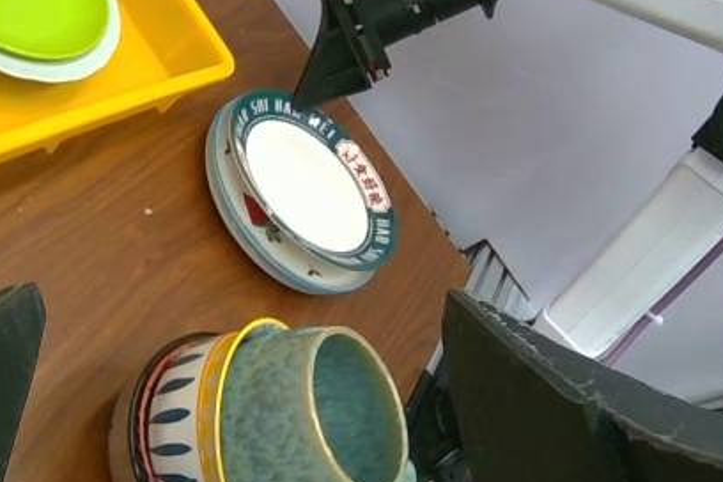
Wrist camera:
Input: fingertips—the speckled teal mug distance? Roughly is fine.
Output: 20 centimetres
